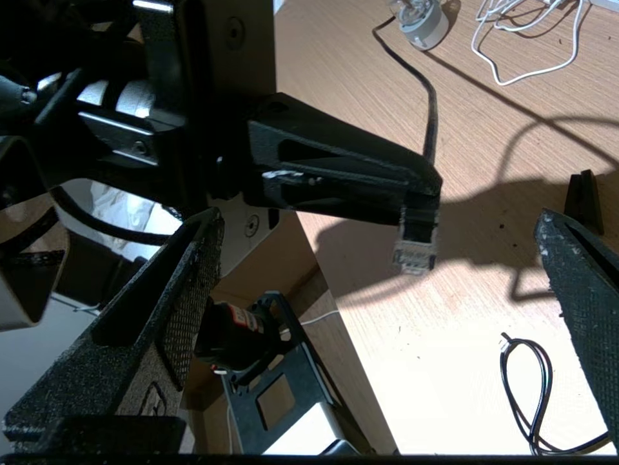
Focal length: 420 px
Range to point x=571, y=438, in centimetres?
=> Roughly 29.8 centimetres
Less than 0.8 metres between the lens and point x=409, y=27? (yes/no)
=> Yes
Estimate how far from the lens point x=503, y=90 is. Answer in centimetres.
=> Roughly 45.7 centimetres
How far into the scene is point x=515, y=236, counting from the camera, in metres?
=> Roughly 0.388 metres
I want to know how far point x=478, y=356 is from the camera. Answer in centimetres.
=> Roughly 37.5 centimetres
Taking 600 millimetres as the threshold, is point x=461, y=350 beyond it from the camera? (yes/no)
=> No
